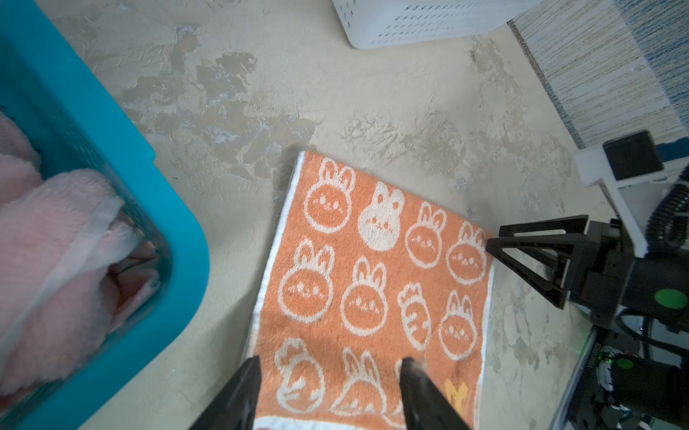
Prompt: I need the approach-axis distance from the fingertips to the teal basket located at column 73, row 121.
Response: It's 41 mm.

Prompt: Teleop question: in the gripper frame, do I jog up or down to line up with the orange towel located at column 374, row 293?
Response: Move the gripper down.

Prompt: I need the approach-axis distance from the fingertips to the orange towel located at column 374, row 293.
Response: It's 119 mm.

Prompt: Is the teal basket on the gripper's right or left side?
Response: Pretty sure it's left.

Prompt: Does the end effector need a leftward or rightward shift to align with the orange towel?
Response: Hmm, right.

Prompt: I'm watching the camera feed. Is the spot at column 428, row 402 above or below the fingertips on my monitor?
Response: In the camera image, the spot at column 428, row 402 is below the fingertips.

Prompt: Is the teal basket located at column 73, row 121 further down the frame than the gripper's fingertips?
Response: No.

